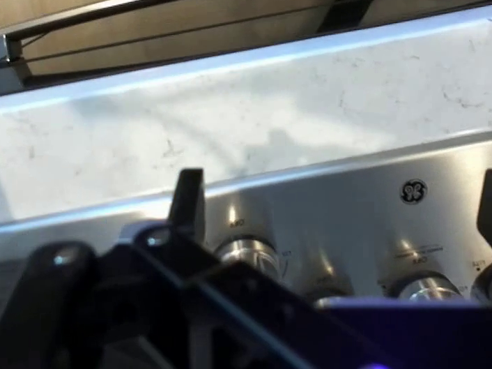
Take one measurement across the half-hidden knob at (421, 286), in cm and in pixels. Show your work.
Actual span ≈ 3.8 cm
Edge pixels: (390, 288), (454, 285)
Span in the image = √((454 − 390)² + (288 − 285)²) = 64 px
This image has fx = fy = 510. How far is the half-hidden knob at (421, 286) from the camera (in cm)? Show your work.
Depth = focal length × actual span ÷ span in the image = 510 × 3.8 ÷ 64 = 30.3 cm
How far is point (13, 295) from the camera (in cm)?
9.6
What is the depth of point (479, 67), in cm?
30.2
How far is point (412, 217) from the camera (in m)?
0.318
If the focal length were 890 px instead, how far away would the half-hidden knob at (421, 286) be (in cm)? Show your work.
Depth = focal length × actual span ÷ span in the image = 890 × 3.8 ÷ 64 = 52.8 cm
